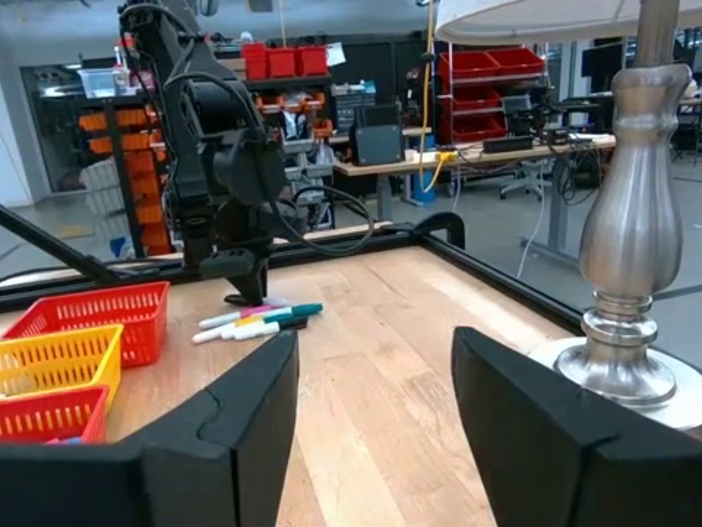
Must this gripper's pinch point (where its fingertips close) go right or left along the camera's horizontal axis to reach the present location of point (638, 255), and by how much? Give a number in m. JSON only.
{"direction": "right", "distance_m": 0.170}

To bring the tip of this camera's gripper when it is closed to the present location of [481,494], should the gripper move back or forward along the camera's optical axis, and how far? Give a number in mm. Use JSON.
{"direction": "forward", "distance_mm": 185}

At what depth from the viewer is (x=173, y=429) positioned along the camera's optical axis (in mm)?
60

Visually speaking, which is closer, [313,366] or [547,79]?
[313,366]

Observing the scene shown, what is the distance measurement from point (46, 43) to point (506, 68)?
4.581 metres

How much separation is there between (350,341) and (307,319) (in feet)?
0.230

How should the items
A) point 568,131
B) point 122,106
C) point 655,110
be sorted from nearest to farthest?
point 655,110 < point 122,106 < point 568,131

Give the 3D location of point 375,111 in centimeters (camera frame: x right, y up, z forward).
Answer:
(11.4, 74.2, 232.8)

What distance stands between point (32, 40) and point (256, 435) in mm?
5998

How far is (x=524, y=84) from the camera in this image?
464.7 cm

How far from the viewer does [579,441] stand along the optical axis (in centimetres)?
6.1

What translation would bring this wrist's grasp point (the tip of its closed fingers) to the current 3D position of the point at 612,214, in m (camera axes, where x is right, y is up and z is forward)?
(0.158, 0.050, 0.193)

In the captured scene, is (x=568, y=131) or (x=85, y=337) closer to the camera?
(x=85, y=337)

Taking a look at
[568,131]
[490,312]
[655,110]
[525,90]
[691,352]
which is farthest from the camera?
[525,90]

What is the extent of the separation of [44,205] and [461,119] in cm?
434.7

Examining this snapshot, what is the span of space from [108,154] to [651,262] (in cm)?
292.8

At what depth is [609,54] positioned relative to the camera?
16.471 feet

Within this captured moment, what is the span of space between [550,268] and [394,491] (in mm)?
2824

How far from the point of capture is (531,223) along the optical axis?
379.4cm

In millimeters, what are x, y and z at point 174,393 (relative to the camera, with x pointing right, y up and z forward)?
(-162, -119, 423)

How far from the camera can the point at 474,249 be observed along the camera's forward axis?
3.322 meters

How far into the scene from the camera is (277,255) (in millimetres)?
741

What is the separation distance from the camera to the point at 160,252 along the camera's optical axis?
8.794ft

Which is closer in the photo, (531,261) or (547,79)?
(531,261)

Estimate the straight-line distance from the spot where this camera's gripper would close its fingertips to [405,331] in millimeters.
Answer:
404

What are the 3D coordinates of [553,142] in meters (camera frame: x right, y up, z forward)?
(1.081, 0.646, 2.581)

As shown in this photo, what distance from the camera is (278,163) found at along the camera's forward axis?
500 mm
